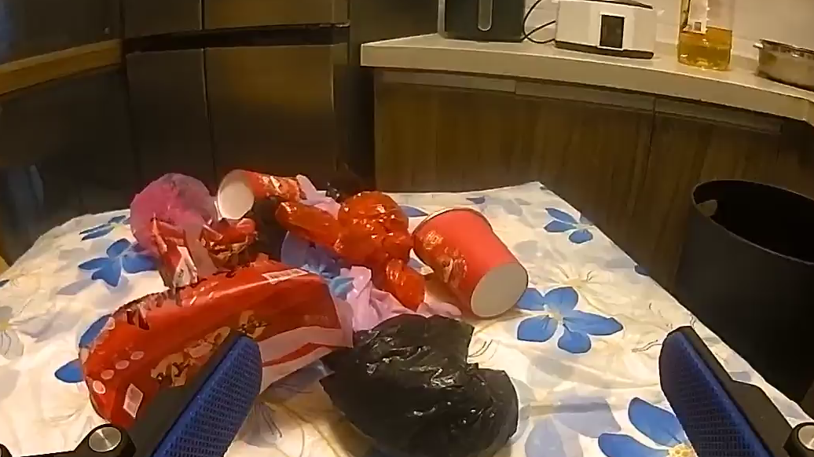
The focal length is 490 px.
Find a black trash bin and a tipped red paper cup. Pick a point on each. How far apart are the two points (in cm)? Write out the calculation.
Black trash bin: at (775, 271), depth ≈ 35.2 cm
Tipped red paper cup: at (469, 263), depth ≈ 36.7 cm
Offset across the image ≈ 26.6 cm
Depth offset = 36.7 − 35.2 = 1.5 cm
Straight-line distance = √(offset across the image² + depth offset²) = √(26.6² + 1.5²) = 26.6 cm
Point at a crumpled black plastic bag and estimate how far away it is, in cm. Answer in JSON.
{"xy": [426, 400], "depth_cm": 23.5}
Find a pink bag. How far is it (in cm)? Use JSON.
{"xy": [178, 200], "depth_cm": 38.1}
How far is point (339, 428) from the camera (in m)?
0.27
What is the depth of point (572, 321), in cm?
38.7
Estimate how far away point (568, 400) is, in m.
0.30
